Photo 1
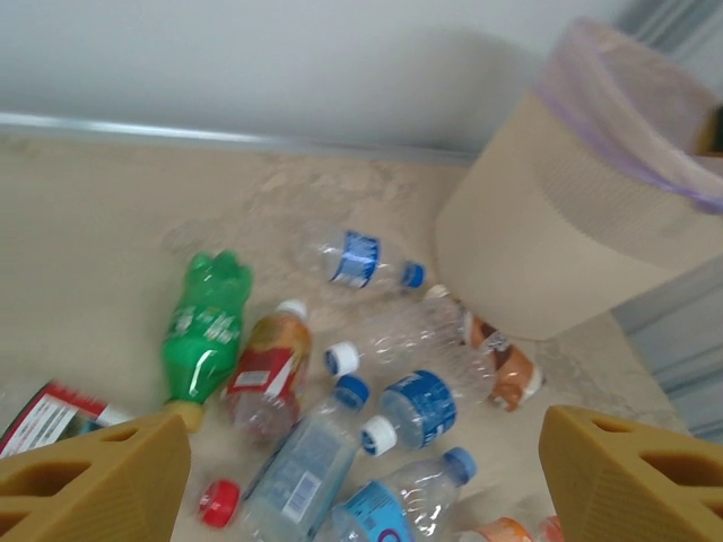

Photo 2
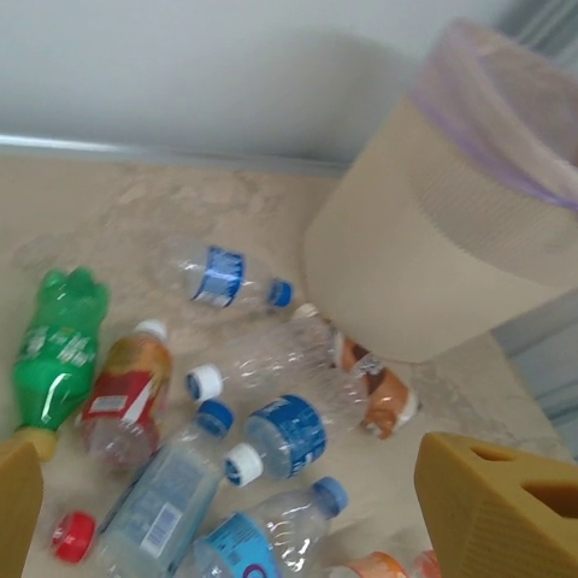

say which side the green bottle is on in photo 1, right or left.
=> Left
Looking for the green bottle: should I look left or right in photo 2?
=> Left
